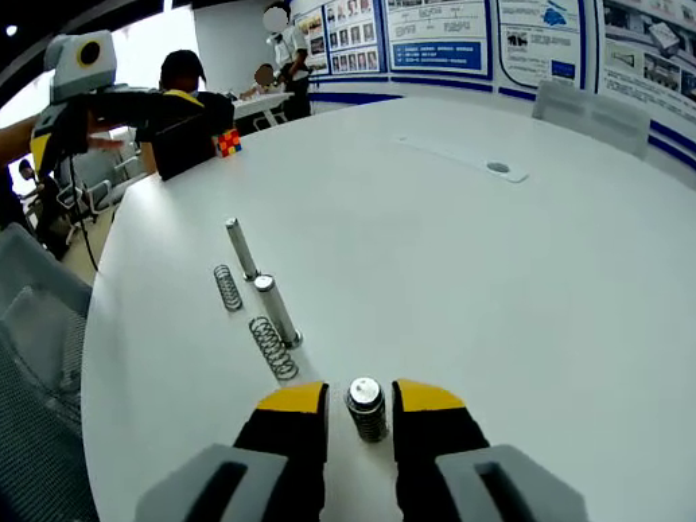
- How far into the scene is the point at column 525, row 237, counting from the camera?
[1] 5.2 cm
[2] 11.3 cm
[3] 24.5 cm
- 3
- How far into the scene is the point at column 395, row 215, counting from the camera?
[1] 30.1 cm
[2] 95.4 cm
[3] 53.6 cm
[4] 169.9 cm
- 1
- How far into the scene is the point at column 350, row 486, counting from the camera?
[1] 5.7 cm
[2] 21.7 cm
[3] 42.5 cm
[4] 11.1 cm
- 4
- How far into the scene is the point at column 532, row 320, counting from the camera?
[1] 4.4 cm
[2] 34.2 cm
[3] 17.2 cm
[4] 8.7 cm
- 3
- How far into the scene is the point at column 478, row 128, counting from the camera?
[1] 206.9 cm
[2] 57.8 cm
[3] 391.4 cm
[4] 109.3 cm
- 2
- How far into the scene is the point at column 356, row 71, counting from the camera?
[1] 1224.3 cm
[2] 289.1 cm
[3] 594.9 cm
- 2
